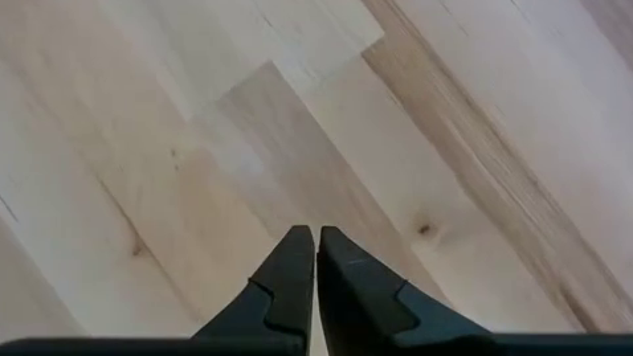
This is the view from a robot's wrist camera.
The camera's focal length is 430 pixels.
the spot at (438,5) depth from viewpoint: 17.5 cm.
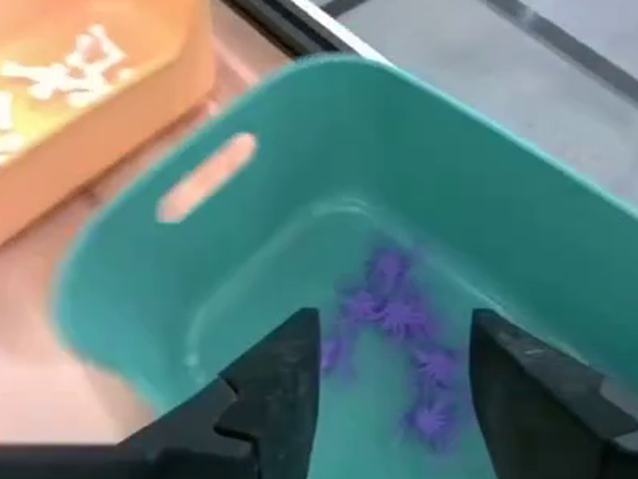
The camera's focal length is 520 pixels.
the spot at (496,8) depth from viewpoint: 158.4 cm.
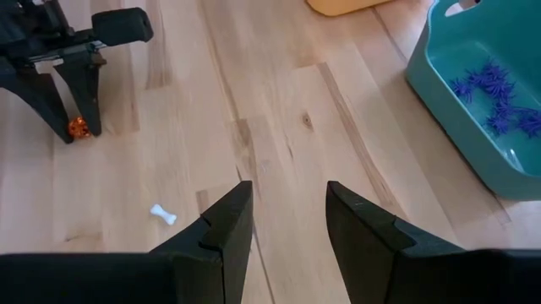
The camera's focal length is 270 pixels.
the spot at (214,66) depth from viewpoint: 31.6 cm.
